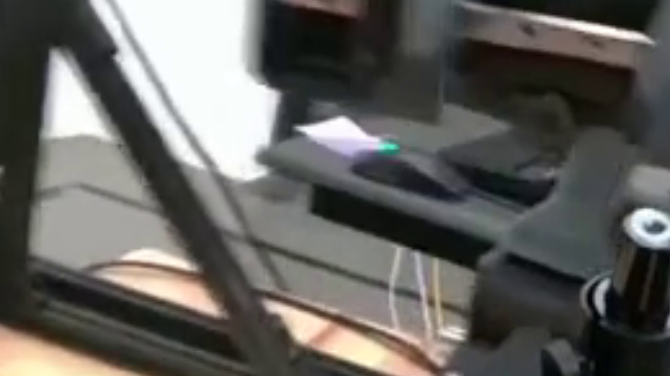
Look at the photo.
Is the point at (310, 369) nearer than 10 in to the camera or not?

No

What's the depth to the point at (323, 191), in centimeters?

It's 89.7 cm away.

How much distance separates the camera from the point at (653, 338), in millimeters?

It's 80 mm away.

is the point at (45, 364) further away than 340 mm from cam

Yes

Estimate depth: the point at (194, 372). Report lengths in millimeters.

Its depth is about 560 mm.

